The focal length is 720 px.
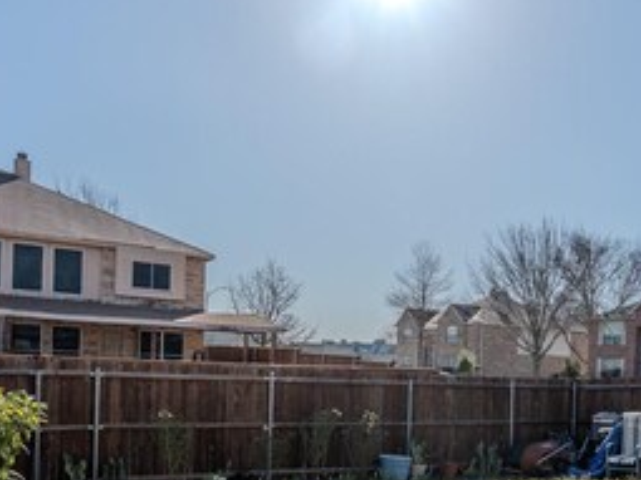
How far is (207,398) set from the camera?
35.3 feet

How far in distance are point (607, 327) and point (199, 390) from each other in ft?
106

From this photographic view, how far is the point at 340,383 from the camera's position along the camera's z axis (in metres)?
11.9

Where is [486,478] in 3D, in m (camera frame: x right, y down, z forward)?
(2.83, 4.07, 11.57)

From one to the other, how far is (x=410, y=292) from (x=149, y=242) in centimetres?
3105

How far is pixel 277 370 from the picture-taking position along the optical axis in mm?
11426

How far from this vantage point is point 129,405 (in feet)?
33.4

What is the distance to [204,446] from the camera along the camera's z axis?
10.7 m

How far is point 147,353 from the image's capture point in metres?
22.4

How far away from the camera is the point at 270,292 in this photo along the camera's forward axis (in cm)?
4922

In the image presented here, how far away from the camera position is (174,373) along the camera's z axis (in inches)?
421

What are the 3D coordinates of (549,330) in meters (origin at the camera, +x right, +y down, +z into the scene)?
(12.30, 4.85, 37.09)

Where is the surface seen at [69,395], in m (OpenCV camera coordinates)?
(-3.28, 2.12, 9.82)

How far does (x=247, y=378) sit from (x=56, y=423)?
2.75m

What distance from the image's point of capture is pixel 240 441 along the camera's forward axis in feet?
35.8
